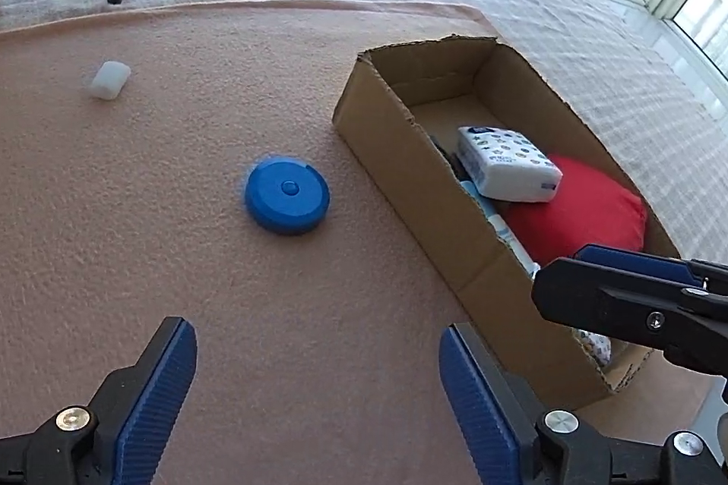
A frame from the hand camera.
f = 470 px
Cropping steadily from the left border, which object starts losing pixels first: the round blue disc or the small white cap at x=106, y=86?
the small white cap
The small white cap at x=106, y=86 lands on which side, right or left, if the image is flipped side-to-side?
right
